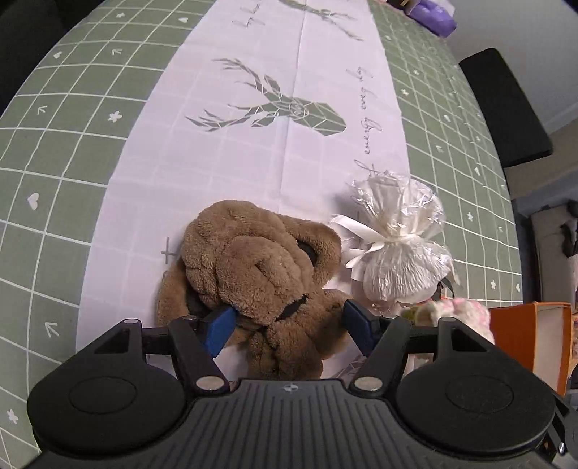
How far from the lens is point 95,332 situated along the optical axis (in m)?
0.15

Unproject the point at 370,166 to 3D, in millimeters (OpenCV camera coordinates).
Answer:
(84, -79, 269)

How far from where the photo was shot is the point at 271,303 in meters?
0.14

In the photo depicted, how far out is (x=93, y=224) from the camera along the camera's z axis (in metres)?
0.16

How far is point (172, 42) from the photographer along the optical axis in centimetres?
22.7

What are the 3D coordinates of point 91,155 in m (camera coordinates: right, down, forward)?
(-0.168, -0.072, 0.172)

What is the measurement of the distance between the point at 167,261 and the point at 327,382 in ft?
0.51

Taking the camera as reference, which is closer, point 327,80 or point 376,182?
point 376,182

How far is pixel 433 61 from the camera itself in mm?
447

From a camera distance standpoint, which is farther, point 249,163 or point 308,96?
point 308,96

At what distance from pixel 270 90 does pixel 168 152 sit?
0.13m

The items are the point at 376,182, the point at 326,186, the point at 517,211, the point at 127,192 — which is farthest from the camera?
the point at 517,211

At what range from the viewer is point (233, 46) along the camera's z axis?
0.831 feet

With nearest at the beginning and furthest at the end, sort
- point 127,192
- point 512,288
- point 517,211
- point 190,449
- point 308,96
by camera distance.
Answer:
1. point 190,449
2. point 127,192
3. point 308,96
4. point 512,288
5. point 517,211

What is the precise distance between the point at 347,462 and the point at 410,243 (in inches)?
6.82

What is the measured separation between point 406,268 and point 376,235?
35 mm

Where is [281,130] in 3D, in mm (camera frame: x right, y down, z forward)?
(-9, -106, 241)

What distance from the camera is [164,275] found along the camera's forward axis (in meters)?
0.17

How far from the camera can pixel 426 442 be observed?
0.04 m

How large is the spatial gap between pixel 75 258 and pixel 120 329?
4.98 inches

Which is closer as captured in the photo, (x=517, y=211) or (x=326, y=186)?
(x=326, y=186)

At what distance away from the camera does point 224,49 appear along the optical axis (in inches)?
9.73

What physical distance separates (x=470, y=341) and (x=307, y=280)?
10.0 cm
